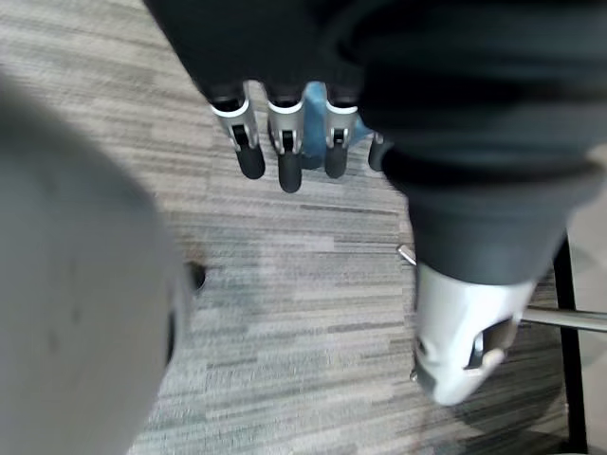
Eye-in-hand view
Compared with pixel [338, 76], is pixel [344, 225] farther from the camera? Return a boolean.

True

Compared with pixel [78, 245], is pixel [279, 292] farther from the camera? Return a boolean.

True

Compared with pixel [19, 354], is pixel [242, 413] farther from the camera? Return a boolean.

True

